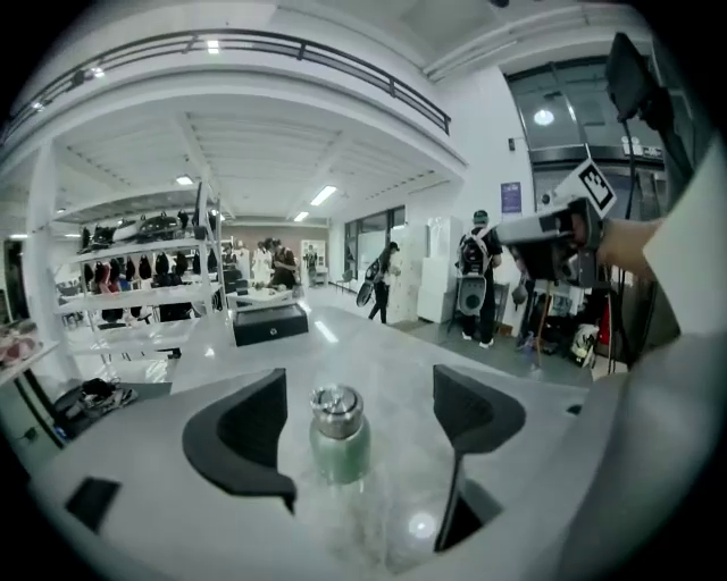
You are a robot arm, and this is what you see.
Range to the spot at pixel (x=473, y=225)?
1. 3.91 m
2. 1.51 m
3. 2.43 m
3
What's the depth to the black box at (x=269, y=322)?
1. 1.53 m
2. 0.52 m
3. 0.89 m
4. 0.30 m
2
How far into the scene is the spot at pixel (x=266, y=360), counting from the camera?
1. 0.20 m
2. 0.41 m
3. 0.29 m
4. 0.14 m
2
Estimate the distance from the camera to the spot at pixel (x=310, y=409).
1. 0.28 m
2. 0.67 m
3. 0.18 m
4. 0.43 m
1
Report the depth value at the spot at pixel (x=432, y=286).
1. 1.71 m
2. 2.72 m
2
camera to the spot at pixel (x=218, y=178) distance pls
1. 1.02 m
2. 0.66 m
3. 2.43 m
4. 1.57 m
3
